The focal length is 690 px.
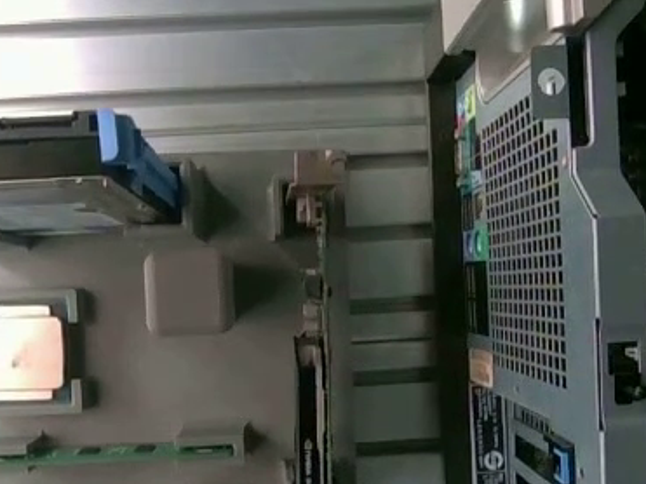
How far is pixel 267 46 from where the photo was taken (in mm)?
387

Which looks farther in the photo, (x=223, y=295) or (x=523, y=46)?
(x=523, y=46)

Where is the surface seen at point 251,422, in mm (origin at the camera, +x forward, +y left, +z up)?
(366, 39, -98)

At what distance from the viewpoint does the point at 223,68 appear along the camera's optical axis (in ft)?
1.262

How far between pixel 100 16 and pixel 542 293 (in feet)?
0.911

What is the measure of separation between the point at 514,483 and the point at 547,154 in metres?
0.187

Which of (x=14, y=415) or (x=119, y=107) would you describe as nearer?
(x=14, y=415)

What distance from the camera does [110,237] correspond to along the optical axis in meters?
0.365

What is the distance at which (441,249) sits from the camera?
367 millimetres

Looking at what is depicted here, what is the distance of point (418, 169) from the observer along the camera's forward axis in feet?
1.268

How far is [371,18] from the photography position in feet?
1.283

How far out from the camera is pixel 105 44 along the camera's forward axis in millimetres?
382

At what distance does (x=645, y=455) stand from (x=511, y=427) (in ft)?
0.487

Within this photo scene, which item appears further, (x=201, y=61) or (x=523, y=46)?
(x=201, y=61)

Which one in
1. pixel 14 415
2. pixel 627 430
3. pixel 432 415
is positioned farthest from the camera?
pixel 432 415

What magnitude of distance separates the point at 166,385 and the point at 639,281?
245 millimetres

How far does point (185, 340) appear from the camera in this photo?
366mm

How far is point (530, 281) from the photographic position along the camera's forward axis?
10.83 inches

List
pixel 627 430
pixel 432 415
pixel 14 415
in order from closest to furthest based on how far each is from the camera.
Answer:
pixel 627 430
pixel 14 415
pixel 432 415

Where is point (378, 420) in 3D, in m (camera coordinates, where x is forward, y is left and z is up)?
(0.375, -0.031, -0.099)

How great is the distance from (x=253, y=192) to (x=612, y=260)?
0.207 m

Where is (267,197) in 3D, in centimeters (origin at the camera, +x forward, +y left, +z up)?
(37.5, 3.0, 2.3)

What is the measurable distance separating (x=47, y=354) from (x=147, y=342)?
0.051 m
